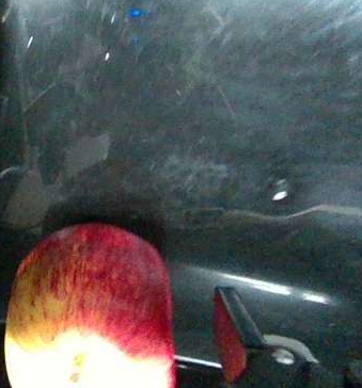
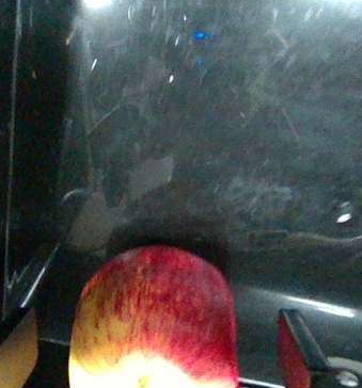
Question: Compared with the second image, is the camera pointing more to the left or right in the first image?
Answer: Right.

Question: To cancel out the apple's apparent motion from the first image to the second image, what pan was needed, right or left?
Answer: Right.

